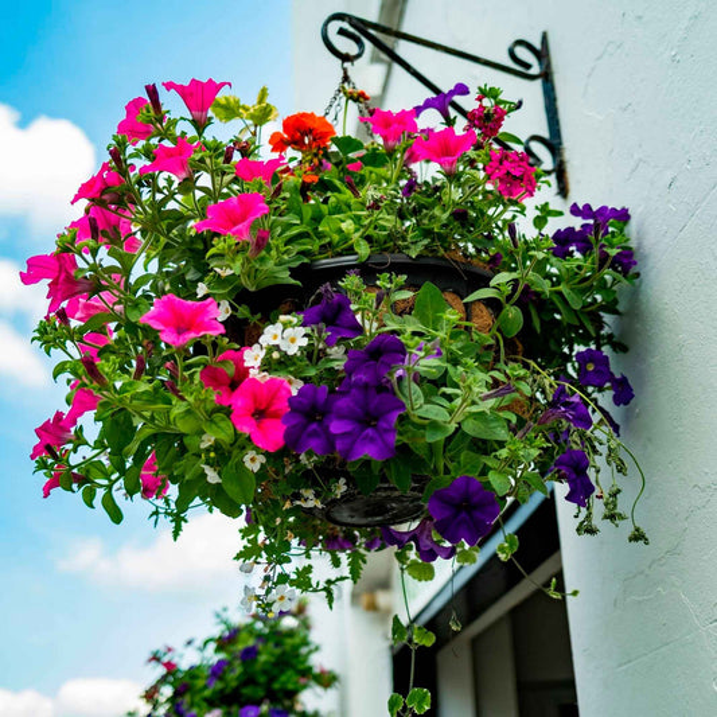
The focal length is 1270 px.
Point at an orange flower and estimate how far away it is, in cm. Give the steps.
Pixel: (303, 133)
Edges: (269, 140), (332, 127)
Size in the image = √((332 − 269)² + (140 − 127)²) = 64 px
Actual size ≈ 7.3 cm
Depth = focal length × actual size / size in the image = 1270 × 7.3 / 64 = 144.9 cm
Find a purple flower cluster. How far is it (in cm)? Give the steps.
Pixel: (350, 408)
Edges: (297, 452), (405, 354)
Size in the image = √((405 − 297)² + (452 − 354)²) = 146 px
Actual size ≈ 12.7 cm
Depth = focal length × actual size / size in the image = 1270 × 12.7 / 146 = 110.5 cm
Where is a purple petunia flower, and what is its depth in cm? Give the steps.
Pixel: (365, 423)
Edges: (353, 459), (377, 390)
Size in the image = √((377 − 353)² + (459 − 390)²) = 73 px
Actual size ≈ 6.3 cm
Depth = focal length × actual size / size in the image = 1270 × 6.3 / 73 = 109.6 cm
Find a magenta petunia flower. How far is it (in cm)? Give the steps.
Pixel: (183, 319)
Edges: (141, 318), (222, 324)
Size in the image = √((222 − 141)² + (324 − 318)²) = 81 px
Actual size ≈ 7.2 cm
Depth = focal length × actual size / size in the image = 1270 × 7.2 / 81 = 112.9 cm
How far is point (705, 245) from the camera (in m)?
1.264
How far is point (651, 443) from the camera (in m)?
1.364
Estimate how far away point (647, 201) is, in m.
1.403
